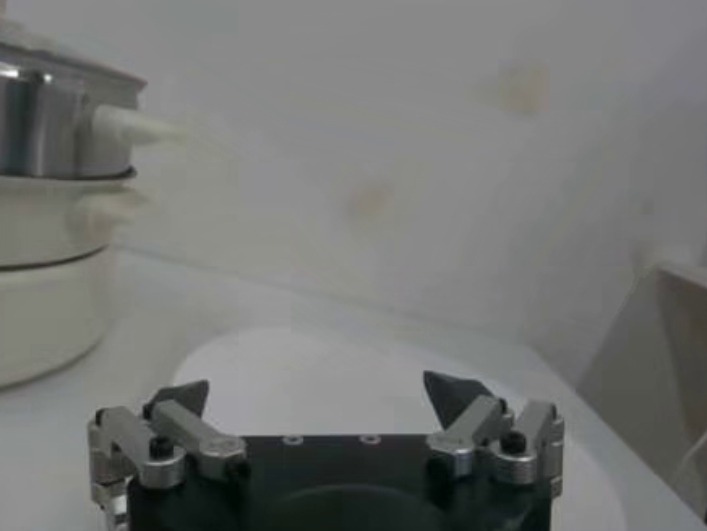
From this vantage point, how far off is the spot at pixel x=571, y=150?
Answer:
28.4 inches
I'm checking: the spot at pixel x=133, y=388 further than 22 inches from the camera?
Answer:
No
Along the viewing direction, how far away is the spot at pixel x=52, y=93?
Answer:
12.0 inches
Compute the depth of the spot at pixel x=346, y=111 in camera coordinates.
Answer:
27.0 inches
